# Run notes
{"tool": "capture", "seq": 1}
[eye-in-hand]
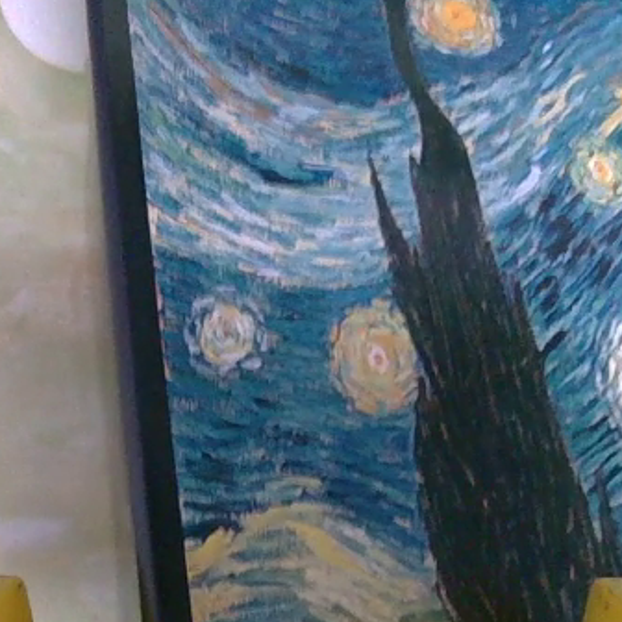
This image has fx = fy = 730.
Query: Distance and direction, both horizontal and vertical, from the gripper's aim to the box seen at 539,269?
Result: 3.7 cm right and 2.6 cm up, roughly.
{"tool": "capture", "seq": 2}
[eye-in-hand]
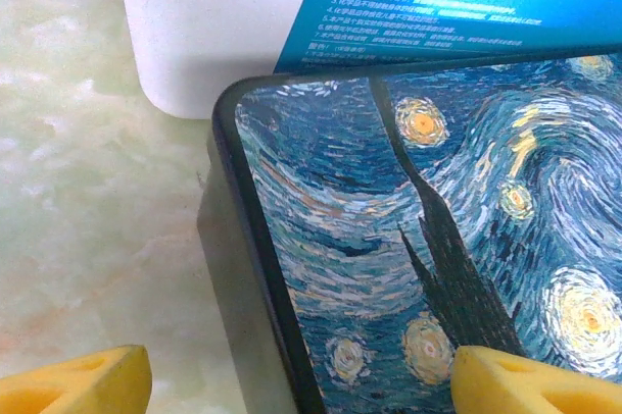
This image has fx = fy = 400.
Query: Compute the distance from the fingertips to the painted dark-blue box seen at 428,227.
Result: Roughly 4.6 cm.
